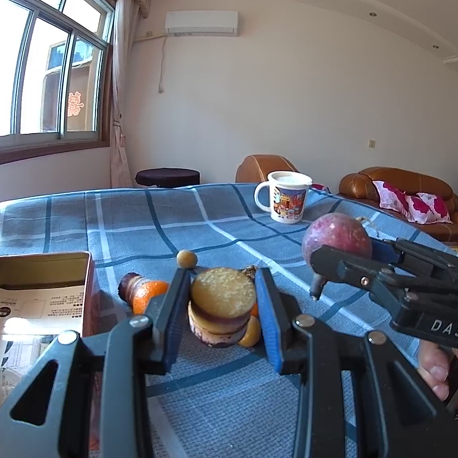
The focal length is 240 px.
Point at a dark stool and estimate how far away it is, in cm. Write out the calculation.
Position in the image: (167, 177)
Opposite edges: (135, 178), (200, 178)
Size in pixels = 200 - 135 = 65 px
Real size: about 59.3 cm
Distance = focal length * real size / size in pixels = 240 * 59.3 / 65 = 219.0 cm
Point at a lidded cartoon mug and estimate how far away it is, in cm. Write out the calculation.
Position in the image: (286, 198)
Opposite edges: (255, 188), (305, 202)
Size in pixels = sqrt((305 - 255)^2 + (202 - 188)^2) = 52 px
Real size: about 11.6 cm
Distance = focal length * real size / size in pixels = 240 * 11.6 / 52 = 53.5 cm
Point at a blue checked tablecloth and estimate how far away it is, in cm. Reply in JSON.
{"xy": [149, 228], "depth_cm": 43.0}
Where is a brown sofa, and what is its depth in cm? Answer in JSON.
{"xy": [408, 196], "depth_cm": 207.9}
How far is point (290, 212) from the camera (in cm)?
51.3
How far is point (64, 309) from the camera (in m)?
0.202
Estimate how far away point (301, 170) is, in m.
2.577
